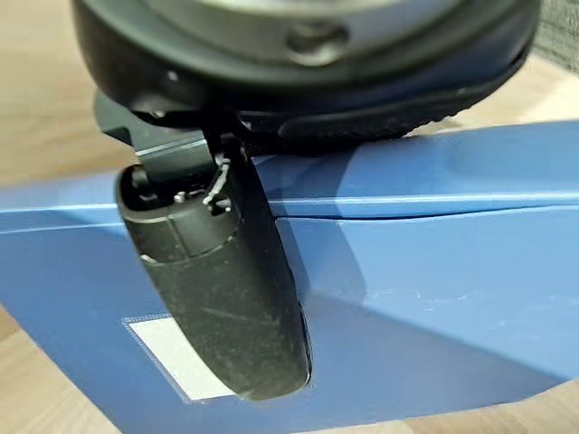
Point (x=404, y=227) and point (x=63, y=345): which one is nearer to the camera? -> point (x=404, y=227)
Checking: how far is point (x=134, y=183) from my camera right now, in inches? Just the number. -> 2.4
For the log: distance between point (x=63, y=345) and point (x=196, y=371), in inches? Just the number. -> 2.3
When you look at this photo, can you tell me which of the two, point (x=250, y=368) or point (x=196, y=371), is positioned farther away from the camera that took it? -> point (x=196, y=371)
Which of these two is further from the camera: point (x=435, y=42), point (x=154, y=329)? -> point (x=154, y=329)
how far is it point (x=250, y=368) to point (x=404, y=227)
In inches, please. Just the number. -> 2.4
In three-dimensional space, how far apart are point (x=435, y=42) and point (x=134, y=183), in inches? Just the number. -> 2.5
